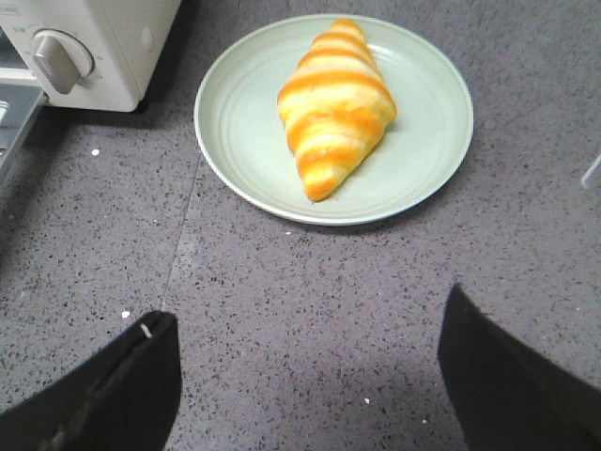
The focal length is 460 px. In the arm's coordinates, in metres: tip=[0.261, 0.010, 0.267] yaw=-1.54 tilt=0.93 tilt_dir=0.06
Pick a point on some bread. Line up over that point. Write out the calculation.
Bread: pixel (335, 102)
Where the gripper would land: (320, 433)
Gap right in the picture ≈ 0.018 m
Gap up in the picture ≈ 0.191 m
Picture right, in the arm's axes = (cos(yaw), sin(yaw)) = (cos(-1.54), sin(-1.54)) = (0.031, -1.000)
Picture up, in the arm's axes = (-sin(yaw), cos(yaw)) = (1.000, 0.031)
Move = gap right × picture right + gap up × picture up = 0.018 × (0.031, -1.000) + 0.191 × (1.000, 0.031) = (0.192, -0.012) m
Target = tip + move = (0.261, 0.010) + (0.192, -0.012) = (0.453, -0.002) m
Length of the move = √(0.192² + (-0.012)²) = 0.192 m
Lined up before the move (within 0.02 m)? 0.192 ≥ 0.02, so no
